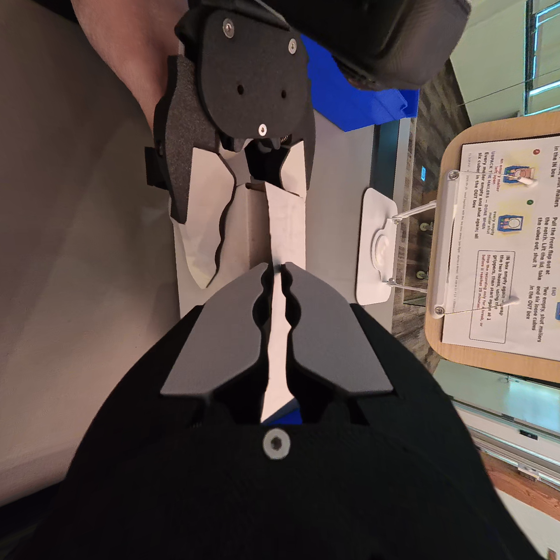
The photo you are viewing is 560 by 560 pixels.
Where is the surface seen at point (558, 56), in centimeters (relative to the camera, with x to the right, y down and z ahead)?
(361.7, -290.2, 304.6)

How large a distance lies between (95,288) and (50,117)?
0.377ft

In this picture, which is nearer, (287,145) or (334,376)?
(334,376)

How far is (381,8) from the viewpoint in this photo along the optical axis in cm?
6.2

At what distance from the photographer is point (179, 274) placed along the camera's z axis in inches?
8.06

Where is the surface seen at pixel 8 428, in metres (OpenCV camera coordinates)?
(-0.174, 0.096, 0.151)

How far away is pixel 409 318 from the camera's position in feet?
9.52

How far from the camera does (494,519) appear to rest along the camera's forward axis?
43mm

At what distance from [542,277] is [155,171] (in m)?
0.45

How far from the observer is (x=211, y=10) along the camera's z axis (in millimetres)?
96

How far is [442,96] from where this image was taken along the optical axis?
3205 millimetres

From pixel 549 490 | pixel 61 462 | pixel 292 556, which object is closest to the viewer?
pixel 292 556

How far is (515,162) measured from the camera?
309mm

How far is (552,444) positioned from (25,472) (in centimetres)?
450.2

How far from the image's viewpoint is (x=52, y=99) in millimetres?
152

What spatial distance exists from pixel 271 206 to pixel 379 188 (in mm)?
426

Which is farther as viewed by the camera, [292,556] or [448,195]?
[448,195]

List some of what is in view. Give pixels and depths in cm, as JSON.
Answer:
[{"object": "stand", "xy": [446, 245], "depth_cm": 32.9}, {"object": "box", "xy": [285, 230], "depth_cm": 15.2}]
